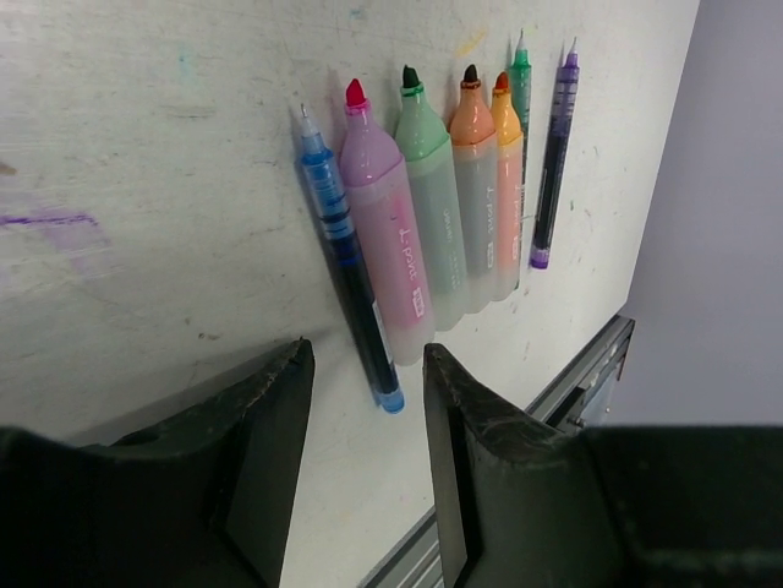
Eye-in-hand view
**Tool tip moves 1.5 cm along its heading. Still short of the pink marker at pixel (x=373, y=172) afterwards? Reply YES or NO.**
YES

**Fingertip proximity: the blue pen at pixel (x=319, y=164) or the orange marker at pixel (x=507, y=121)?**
The blue pen is closer.

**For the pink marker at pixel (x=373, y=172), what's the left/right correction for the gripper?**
From here, 0.3 cm right.

